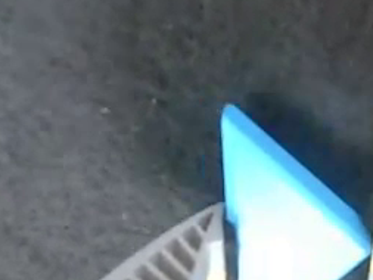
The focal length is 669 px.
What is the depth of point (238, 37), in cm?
10.4
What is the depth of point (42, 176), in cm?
11.7
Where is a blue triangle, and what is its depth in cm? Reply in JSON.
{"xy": [275, 236], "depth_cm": 11.3}
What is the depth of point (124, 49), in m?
0.106
